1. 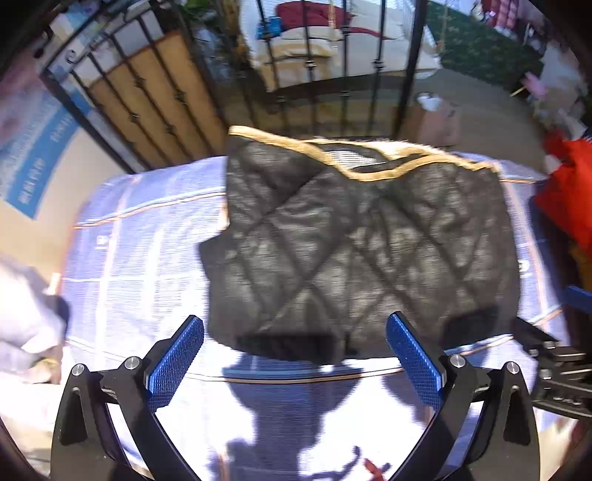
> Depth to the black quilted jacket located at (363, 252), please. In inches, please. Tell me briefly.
About 9.6 in from the camera.
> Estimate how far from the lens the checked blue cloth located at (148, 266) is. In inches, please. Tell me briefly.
14.1 in, roughly.
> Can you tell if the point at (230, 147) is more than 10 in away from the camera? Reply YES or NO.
NO
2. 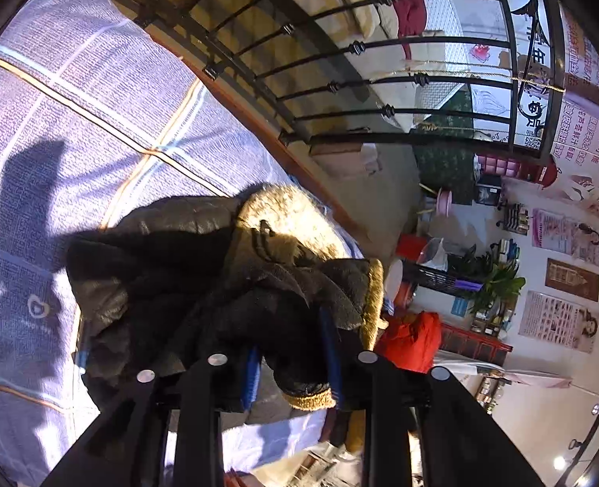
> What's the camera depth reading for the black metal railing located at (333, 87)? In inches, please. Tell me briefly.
Approximately 25.9 in.
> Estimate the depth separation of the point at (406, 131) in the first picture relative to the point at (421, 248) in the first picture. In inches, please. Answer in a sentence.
The point at (406, 131) in the first picture is 29.9 in farther back.
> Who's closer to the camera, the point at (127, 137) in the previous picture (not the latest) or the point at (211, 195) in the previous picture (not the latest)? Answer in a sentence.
The nearer one is the point at (211, 195) in the previous picture (not the latest).
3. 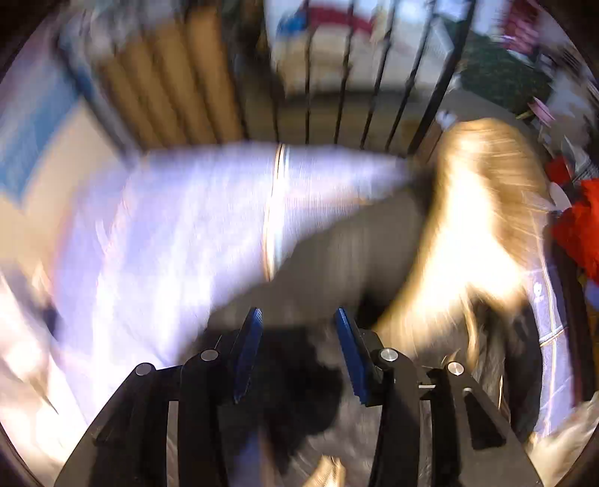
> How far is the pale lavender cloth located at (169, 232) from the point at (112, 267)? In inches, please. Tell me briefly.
Looks like 5.5 in.
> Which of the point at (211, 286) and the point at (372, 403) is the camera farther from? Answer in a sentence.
The point at (211, 286) is farther.
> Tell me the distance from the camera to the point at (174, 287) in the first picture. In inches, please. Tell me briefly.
Roughly 13.3 in from the viewpoint.
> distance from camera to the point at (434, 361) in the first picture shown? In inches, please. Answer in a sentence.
The point at (434, 361) in the first picture shown sits about 2.6 in away.
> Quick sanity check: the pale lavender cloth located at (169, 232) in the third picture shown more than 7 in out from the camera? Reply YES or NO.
YES
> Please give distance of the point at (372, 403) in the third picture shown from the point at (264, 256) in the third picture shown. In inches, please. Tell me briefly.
approx 10.7 in
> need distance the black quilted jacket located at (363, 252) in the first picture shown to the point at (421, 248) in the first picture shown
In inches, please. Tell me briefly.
approx 2.7 in
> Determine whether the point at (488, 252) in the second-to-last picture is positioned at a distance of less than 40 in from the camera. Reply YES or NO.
NO
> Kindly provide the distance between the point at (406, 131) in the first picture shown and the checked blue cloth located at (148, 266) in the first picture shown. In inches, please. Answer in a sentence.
The distance is about 49.4 in.
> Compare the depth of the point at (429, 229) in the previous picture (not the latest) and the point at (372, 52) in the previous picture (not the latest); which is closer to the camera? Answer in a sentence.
The closer one is the point at (372, 52) in the previous picture (not the latest).
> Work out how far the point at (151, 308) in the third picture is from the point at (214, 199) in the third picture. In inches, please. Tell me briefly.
roughly 8.1 in
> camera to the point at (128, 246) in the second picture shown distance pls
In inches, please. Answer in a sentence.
The camera is 7.4 in from the point at (128, 246) in the second picture shown.
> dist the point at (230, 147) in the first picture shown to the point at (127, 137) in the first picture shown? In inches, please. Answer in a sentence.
It comes to 35.1 in.
